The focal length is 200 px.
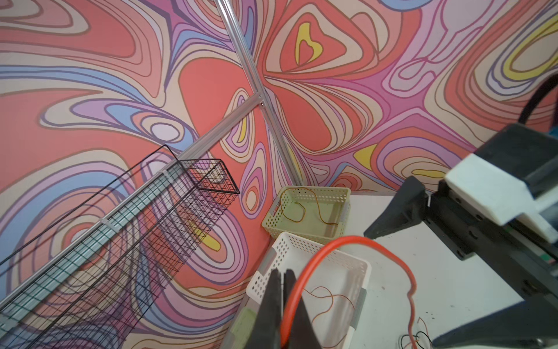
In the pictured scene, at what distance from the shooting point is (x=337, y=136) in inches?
28.71

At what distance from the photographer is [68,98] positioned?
35.7 centimetres

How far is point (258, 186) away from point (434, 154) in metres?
0.605

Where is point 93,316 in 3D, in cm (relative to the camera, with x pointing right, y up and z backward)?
(-35.7, -25.8, -37.1)

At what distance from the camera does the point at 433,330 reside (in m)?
0.417

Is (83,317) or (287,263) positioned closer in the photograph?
(83,317)

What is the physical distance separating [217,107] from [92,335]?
56.0cm

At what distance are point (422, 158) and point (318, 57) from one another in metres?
0.456

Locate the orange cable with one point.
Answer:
(333, 244)

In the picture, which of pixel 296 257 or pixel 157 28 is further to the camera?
pixel 296 257

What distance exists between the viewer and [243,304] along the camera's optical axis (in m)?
0.639

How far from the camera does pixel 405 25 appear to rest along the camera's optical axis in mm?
468

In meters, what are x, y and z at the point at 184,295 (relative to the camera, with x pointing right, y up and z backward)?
(-0.253, -0.305, -0.512)

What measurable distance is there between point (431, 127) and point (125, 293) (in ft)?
2.869

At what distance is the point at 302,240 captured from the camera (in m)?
0.625

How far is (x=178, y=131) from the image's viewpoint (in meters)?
0.517

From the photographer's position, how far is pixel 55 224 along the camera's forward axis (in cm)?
33.9

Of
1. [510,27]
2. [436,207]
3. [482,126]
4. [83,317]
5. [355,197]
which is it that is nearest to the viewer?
[436,207]
